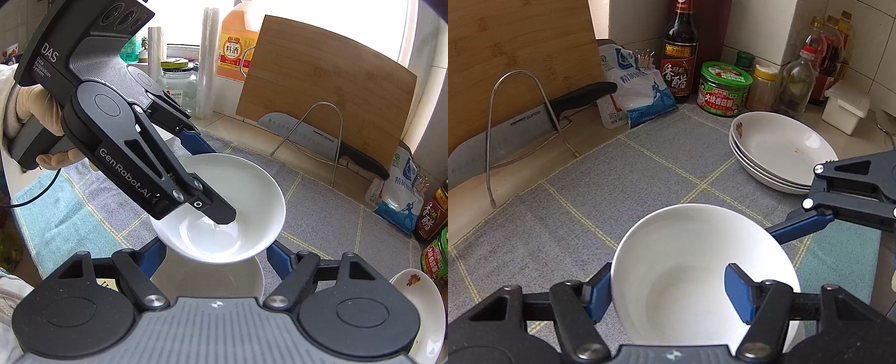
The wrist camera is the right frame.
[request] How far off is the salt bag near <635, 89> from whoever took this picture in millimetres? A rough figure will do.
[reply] 462
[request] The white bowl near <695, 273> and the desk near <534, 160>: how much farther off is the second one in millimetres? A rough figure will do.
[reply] 213
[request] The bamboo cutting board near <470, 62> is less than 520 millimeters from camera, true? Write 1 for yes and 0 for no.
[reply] 1
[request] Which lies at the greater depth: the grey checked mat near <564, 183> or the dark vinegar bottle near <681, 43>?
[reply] dark vinegar bottle
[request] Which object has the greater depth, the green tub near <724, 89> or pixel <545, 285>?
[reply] green tub near <724, 89>
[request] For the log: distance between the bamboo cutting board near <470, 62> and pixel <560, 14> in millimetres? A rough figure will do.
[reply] 154
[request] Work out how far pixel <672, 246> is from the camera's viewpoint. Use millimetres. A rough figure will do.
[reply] 174
